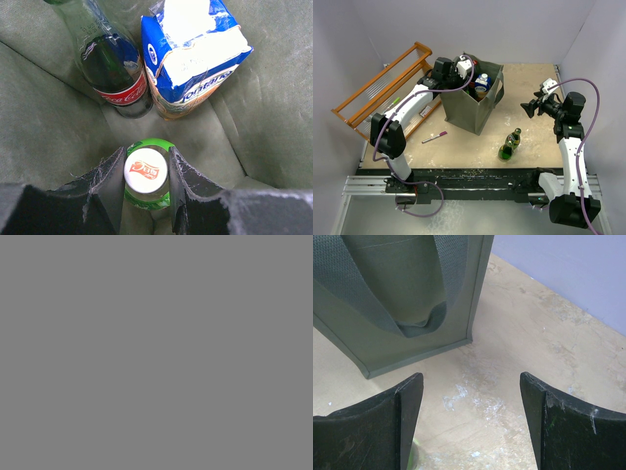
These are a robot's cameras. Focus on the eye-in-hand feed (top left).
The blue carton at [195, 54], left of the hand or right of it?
Pretty sure it's right.
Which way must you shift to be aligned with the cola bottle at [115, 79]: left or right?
I'm going with left.
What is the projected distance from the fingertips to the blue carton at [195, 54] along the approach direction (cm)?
3.5 centimeters forward.
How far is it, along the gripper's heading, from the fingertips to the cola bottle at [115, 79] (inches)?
It's 2.3 inches.
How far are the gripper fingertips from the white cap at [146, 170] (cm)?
The fingertips are 3.5 centimeters from the white cap at [146, 170].
